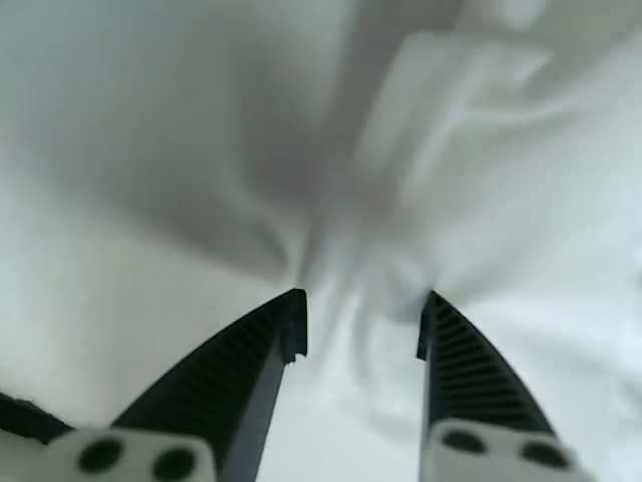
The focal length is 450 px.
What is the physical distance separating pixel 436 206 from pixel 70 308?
11.2 cm

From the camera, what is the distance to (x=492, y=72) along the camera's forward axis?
0.105m

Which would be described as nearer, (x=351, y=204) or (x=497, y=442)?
(x=497, y=442)

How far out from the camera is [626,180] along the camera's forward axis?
0.378 ft

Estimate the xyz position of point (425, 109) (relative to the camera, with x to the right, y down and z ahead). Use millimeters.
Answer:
(26, -30, 109)

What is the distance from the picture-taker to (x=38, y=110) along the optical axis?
112mm

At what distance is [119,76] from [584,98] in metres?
0.109

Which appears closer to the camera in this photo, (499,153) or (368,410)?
(499,153)

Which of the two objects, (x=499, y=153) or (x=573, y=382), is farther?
(x=573, y=382)

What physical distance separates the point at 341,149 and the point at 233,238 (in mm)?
39

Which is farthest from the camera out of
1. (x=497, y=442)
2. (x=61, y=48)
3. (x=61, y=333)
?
(x=61, y=333)

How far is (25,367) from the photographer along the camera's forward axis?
0.151 m

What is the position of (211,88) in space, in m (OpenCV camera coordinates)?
(-0.025, -0.034, 0.108)

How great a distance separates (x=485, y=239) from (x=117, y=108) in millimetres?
101

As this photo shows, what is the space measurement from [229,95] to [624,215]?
106 millimetres

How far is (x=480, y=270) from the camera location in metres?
0.130

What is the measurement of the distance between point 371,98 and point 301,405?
10.5 cm

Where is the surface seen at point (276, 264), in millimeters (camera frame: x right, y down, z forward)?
(-11, 9, 131)

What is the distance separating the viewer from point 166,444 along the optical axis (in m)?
0.073

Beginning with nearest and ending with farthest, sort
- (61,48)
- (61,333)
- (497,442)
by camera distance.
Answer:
(497,442)
(61,48)
(61,333)

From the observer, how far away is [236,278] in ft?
0.437

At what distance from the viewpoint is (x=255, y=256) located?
130 mm

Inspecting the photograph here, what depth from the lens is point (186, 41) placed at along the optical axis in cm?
10.4
